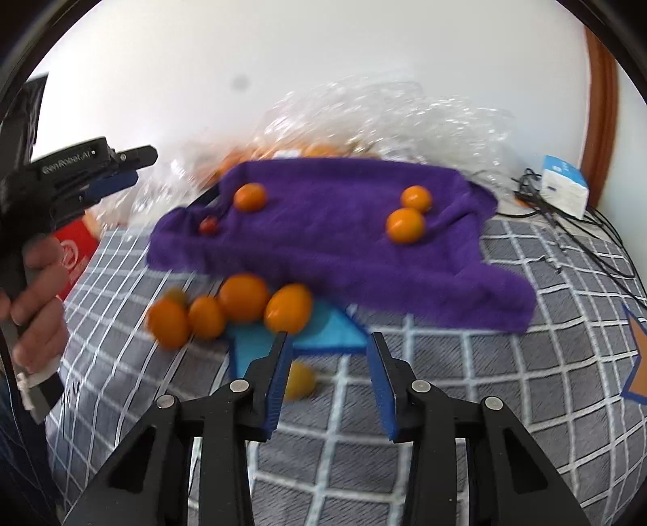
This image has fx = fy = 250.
Out of the small orange @ [405, 225] and the grey checked cloth @ [328, 466], which is closer in?
Answer:
grey checked cloth
Could you tell me whether the small orange @ [405, 225] would fit into a gap 62 mm wide? Write 1 for yes and 0 for no.
Answer:
1
how far the small orange @ [405, 225] from the grey checked cloth @ [328, 466]
[mm]
Answer:
194
